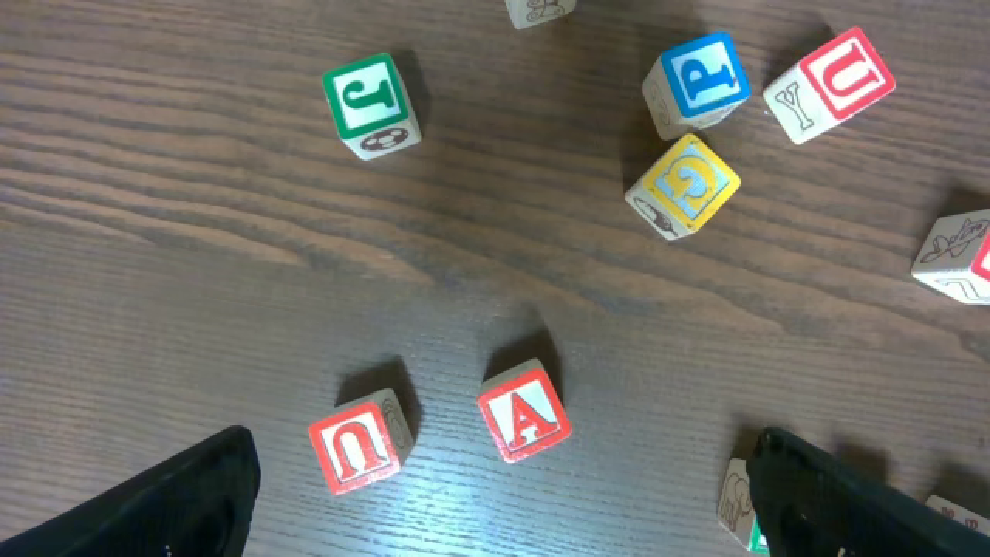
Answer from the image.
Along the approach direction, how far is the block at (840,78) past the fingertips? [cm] Still 14.6 cm.
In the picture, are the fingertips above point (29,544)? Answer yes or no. Yes.
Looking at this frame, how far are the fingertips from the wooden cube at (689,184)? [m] Close to 0.148 m.
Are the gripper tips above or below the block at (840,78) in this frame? The gripper tips appear below the block at (840,78) in the frame.
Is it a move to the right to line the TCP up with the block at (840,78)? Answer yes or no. Yes.
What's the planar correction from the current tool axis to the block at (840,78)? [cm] Shift 13.8 cm to the right and 5.7 cm up.
